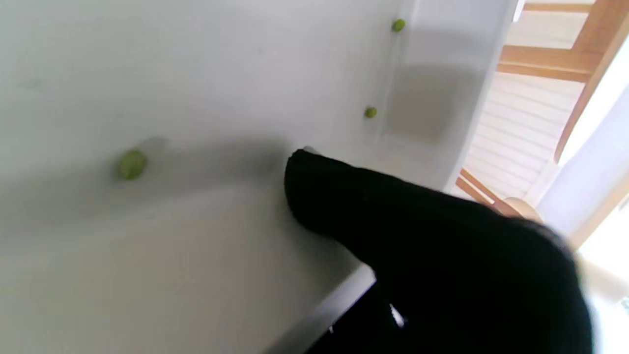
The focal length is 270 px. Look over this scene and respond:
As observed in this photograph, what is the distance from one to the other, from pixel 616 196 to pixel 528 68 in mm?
144

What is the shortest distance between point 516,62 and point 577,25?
5.2 cm

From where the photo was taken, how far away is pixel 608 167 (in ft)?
0.780

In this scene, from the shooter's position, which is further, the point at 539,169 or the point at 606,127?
the point at 539,169

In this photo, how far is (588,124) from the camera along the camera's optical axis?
0.242m

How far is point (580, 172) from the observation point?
25.5 centimetres

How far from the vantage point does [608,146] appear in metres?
0.234

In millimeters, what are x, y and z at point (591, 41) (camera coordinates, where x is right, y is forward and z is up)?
(245, 226, 119)

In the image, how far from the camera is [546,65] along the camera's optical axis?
0.258m

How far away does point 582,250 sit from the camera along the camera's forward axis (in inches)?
10.45

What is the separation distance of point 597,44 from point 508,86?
0.074 m

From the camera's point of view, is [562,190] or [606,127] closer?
[606,127]

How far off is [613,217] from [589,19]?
0.178 metres

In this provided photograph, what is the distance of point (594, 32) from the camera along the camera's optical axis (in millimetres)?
223

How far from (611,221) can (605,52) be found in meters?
0.151

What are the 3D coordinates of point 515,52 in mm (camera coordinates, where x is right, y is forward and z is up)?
(216, 276, 132)

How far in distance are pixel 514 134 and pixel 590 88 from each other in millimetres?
72

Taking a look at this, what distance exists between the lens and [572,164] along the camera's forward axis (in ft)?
0.852

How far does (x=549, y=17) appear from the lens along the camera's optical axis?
24.7 cm

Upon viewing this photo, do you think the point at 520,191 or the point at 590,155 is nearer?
the point at 590,155

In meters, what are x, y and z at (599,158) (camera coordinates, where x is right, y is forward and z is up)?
(0.268, 0.241, 0.019)
